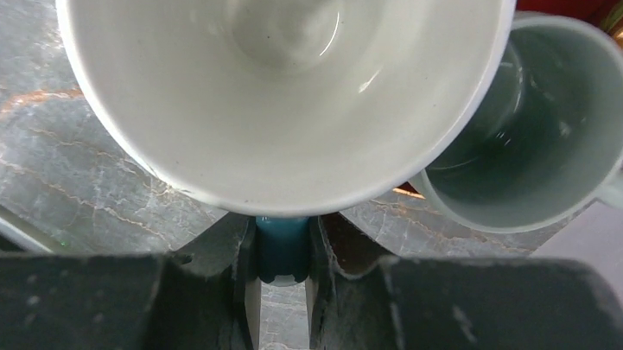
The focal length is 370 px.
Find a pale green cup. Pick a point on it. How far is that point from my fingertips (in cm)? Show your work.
Where the fingertips would meet: at (283, 186), depth ≈ 15.0 cm
Pale green cup: at (532, 162), depth ≈ 19.7 cm
Ahead = object depth - fingertip depth = 19.7 - 15.0 = 4.7 cm
Right of the fingertips ≈ 13.2 cm
Down from the fingertips ≈ -0.7 cm
Total distance = sqrt(ahead^2 + right^2 + down^2) = sqrt(4.7^2 + 13.2^2 + (-0.7)^2) = 14.0 cm
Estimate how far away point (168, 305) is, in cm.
3.6
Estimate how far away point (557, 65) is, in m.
0.175
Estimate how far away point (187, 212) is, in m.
0.257
